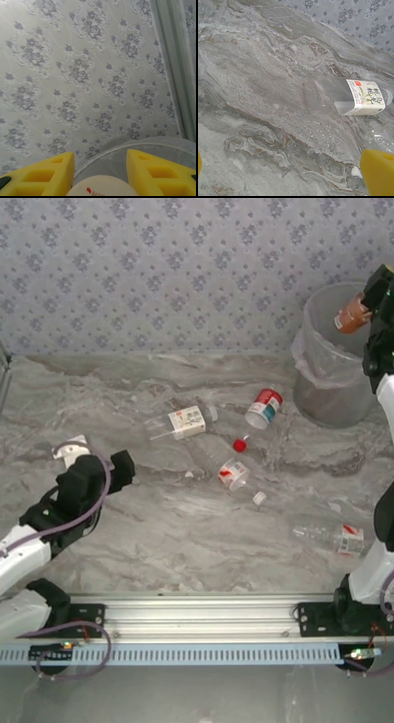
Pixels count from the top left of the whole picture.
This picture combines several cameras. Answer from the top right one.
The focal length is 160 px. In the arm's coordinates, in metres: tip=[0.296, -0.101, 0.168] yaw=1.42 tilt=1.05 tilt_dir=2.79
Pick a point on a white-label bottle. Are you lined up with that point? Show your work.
White-label bottle: pixel (348, 98)
Going straight down, the gripper lands at: (243, 182)
Error right in the picture: about 0.166 m
Error up in the picture: about 0.137 m
Picture right, in the arm's axes = (cos(yaw), sin(yaw)) = (cos(1.42), sin(1.42)) = (0.150, 0.989)
Picture up, in the arm's axes = (-sin(yaw), cos(yaw)) = (-0.989, 0.150)
Move = error right * picture right + error up * picture up = 0.166 * (0.150, 0.989) + 0.137 * (-0.989, 0.150) = (-0.111, 0.185) m
New position = tip + move = (0.296, -0.101) + (-0.111, 0.185) = (0.185, 0.084) m
Distance to move = sqrt((-0.111)^2 + 0.185^2) = 0.216 m
Lined up (within 0.02 m)? 0.216 >= 0.02, so no
